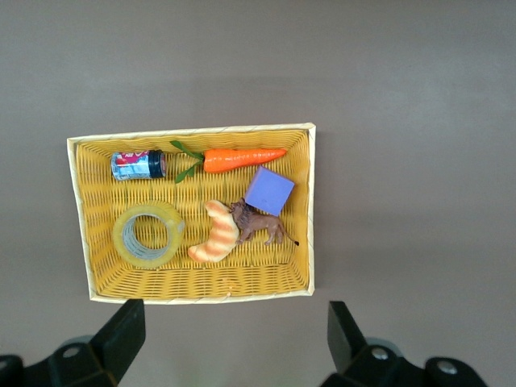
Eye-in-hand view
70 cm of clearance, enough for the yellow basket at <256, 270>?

yes

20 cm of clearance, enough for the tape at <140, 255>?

yes

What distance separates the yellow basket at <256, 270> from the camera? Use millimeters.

579

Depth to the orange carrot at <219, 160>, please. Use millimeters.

521

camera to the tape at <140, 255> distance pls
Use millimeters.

539

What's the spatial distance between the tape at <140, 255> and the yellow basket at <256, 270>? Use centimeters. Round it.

21

